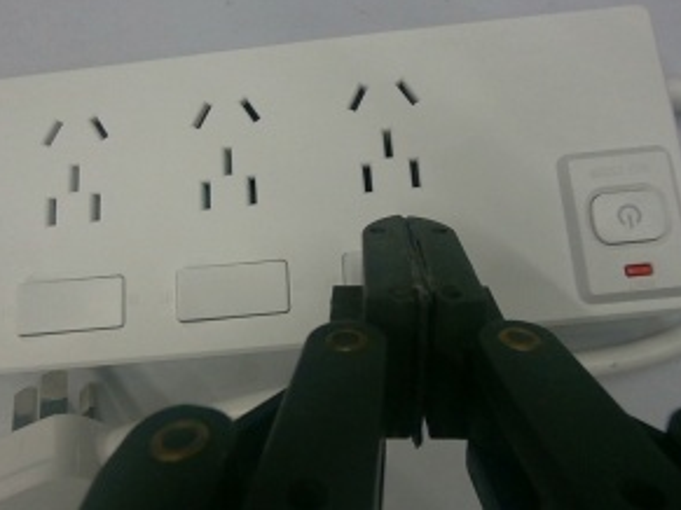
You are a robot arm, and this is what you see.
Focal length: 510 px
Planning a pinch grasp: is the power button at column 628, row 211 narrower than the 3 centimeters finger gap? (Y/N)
Y.
